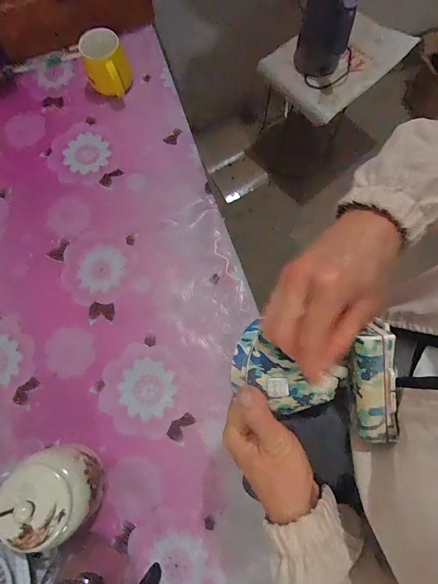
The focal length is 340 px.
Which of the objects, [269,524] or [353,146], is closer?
[269,524]

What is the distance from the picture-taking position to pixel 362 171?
11.95 inches

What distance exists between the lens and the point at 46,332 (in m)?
0.612

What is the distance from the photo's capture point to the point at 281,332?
0.260 m

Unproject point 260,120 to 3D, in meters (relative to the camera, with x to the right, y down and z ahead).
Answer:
(0.203, -0.830, 1.653)

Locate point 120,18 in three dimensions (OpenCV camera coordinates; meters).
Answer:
(-0.217, -0.603, 0.753)

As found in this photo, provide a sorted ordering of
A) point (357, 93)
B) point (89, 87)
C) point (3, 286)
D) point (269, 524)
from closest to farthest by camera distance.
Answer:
point (269, 524)
point (3, 286)
point (89, 87)
point (357, 93)

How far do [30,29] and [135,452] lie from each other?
0.890 m

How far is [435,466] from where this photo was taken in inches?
7.63

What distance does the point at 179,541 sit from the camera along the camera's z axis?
20.16 inches

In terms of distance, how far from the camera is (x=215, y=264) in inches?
24.81

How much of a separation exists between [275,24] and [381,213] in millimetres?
1332

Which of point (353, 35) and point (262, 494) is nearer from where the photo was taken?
point (262, 494)

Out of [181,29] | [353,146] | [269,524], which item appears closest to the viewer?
[269,524]

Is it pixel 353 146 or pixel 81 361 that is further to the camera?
pixel 353 146

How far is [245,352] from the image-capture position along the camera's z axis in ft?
0.976

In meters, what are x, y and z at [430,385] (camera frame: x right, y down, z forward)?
(0.138, 0.061, 0.222)

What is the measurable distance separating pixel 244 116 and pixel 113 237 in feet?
4.199

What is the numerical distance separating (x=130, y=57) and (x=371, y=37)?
1005mm

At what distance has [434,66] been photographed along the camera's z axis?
4.726 feet

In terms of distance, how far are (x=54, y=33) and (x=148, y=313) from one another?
2.222ft

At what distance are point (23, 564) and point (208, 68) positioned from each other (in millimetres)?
1684

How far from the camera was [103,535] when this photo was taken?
19.93 inches
